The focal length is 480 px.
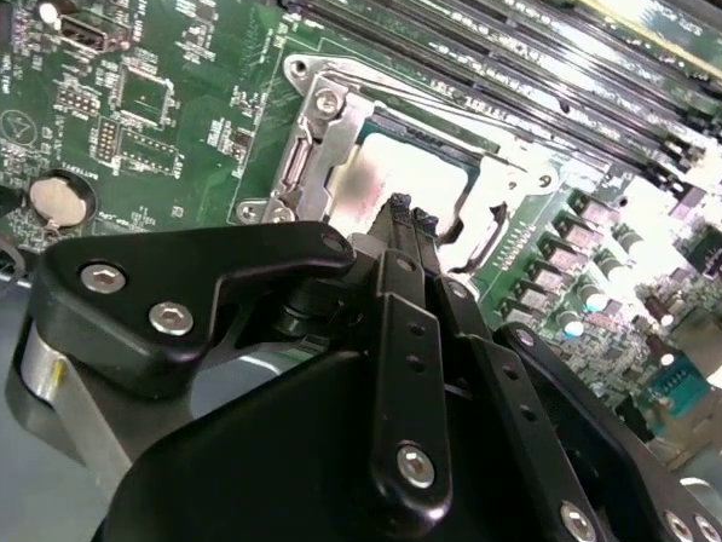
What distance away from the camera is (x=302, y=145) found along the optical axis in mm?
162

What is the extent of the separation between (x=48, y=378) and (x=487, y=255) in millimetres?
145

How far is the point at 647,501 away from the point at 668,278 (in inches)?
5.51

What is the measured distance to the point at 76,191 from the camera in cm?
17.4

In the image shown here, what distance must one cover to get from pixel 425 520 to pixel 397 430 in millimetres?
12

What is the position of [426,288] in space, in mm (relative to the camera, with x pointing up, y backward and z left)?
(-5, -125, -17)

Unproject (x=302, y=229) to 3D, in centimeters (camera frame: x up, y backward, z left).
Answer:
(1.0, -11.1, 1.3)

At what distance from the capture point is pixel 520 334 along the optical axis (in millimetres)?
118

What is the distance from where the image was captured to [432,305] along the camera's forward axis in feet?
0.388

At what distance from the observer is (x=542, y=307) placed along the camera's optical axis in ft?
0.660

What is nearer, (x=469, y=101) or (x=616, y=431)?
(x=616, y=431)

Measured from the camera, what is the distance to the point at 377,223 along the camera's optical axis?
0.498 feet

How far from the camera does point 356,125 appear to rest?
157mm

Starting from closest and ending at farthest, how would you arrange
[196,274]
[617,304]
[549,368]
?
[196,274] → [549,368] → [617,304]

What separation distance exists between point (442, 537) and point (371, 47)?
5.34 inches

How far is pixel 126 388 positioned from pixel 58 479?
104 millimetres

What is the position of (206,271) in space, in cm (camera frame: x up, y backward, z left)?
(0.0, -8.4, 2.7)

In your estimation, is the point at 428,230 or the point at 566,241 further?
the point at 566,241

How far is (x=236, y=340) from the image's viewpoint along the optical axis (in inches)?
3.91

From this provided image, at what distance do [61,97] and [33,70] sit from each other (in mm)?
11

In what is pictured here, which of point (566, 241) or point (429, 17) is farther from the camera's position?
point (566, 241)

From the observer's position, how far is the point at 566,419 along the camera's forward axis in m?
0.102

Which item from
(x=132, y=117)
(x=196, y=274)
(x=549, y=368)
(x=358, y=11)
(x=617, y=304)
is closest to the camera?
(x=196, y=274)
